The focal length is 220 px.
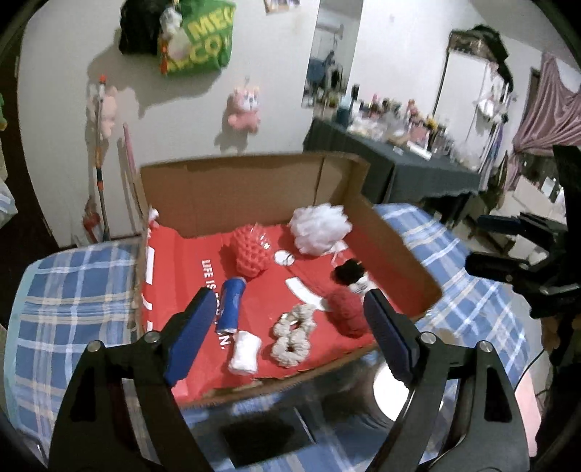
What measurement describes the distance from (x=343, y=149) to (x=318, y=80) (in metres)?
0.471

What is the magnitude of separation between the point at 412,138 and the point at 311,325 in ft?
4.808

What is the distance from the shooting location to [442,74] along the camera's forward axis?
125.7 centimetres

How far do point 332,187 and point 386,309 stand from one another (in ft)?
1.075

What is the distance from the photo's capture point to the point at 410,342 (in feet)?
0.220

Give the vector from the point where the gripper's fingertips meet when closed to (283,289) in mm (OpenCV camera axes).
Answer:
(-6, 44, 170)

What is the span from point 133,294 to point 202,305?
238mm

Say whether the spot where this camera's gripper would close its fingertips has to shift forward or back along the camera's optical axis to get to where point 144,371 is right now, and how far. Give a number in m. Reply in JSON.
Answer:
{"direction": "back", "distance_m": 0.079}

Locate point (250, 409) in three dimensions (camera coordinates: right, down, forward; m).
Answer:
(-0.039, 0.181, 0.173)

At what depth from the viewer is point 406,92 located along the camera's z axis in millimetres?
1300

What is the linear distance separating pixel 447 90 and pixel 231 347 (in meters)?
2.256

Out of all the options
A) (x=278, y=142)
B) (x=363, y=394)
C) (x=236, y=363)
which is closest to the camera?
(x=363, y=394)

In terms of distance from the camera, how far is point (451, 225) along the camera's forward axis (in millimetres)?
1547

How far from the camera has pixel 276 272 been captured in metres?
0.321

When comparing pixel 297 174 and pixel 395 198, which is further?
pixel 395 198

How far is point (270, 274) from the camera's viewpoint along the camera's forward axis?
317 mm

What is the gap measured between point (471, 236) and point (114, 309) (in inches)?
111.65

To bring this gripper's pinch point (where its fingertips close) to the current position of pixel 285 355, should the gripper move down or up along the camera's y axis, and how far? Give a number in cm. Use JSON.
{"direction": "down", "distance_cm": 9.5}

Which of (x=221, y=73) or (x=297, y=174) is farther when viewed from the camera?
(x=221, y=73)

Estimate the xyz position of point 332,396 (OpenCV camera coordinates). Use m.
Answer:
(0.048, 0.182, 0.195)

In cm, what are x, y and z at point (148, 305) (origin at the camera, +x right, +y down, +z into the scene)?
(-15.6, 8.2, 20.5)

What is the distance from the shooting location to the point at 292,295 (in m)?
0.294

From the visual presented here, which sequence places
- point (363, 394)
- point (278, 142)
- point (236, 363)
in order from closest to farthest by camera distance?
point (363, 394) → point (236, 363) → point (278, 142)

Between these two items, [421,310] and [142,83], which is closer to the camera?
[421,310]

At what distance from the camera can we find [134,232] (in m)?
1.201

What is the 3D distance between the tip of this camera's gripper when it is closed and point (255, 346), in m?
0.127

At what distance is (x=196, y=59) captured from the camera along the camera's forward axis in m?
0.669
